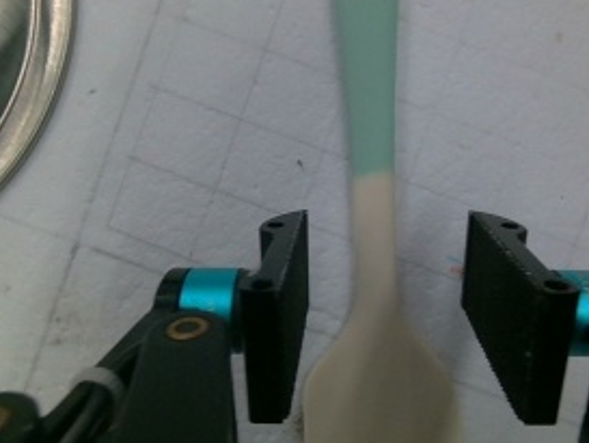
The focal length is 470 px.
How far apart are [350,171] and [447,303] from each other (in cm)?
4.3

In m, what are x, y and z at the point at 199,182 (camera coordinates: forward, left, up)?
(0.128, 0.025, 0.010)

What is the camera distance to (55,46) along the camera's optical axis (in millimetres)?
131

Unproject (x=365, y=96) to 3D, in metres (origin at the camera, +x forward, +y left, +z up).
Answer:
(0.123, -0.019, 0.033)

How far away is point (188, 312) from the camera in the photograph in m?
0.075

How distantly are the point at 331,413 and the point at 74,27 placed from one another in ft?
0.403

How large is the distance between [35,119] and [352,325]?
0.331 ft

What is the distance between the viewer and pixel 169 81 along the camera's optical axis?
12.9cm

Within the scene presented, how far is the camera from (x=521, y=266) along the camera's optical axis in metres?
0.069

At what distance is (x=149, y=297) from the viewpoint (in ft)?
0.427

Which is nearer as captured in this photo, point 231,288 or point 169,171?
point 231,288

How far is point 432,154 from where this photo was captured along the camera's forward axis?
0.121m

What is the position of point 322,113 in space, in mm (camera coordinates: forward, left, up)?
(124, -8, 28)

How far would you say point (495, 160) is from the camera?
0.119 m

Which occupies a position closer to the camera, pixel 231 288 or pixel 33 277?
pixel 231 288

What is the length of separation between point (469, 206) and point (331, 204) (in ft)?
0.120

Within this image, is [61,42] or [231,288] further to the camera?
[61,42]

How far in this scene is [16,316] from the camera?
0.135m

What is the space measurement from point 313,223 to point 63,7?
0.287 ft

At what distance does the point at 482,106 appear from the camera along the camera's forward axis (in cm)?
11.9
